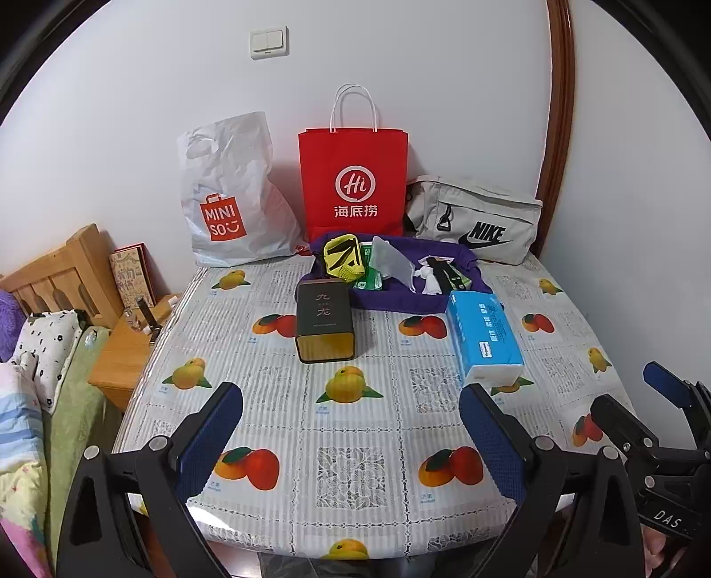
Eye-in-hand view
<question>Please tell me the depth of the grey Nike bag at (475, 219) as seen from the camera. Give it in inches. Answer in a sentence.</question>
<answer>The range from the camera to the grey Nike bag at (475, 219) is 21.9 inches.</answer>
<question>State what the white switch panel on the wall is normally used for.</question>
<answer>It is normally used to turn lights on and off.</answer>
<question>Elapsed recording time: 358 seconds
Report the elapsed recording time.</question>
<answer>358 seconds</answer>
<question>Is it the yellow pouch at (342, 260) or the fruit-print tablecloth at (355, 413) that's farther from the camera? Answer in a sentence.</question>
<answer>Of the yellow pouch at (342, 260) and the fruit-print tablecloth at (355, 413), the camera is farther from the yellow pouch.</answer>
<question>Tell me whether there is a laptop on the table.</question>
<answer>No, there is no laptop on the table.</answer>
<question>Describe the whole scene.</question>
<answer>A table with a patterned cover stands against a pale wall, with several bags lined up at the back and a dark box and a blue-and-white box in front of them. A bed and a small wooden bedside table are on the left. Parts of black grippers reach in from the bottom and right edges.</answer>
